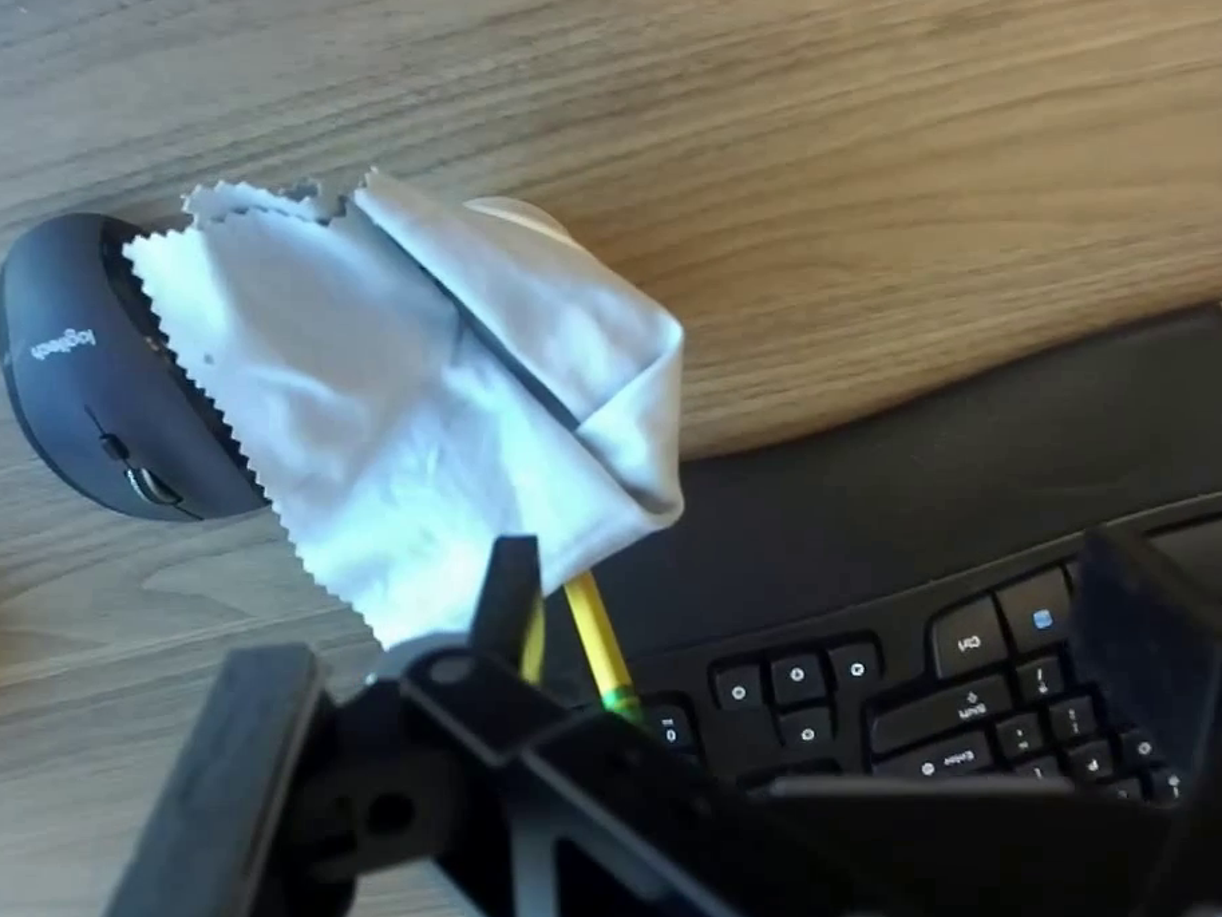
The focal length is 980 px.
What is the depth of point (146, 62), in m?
0.295
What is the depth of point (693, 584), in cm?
34.2
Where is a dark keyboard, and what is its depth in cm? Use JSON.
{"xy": [841, 615], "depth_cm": 33.7}
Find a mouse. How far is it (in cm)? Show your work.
Location: (127, 430)
Edges: (34, 226), (168, 519)
Apparent size = sqrt((168 - 34)^2 + (519 - 226)^2) = 322 px
Real size: about 9.8 cm
Distance = focal length * real size / apparent size = 980 * 9.8 / 322 = 29.8 cm
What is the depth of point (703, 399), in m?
0.336
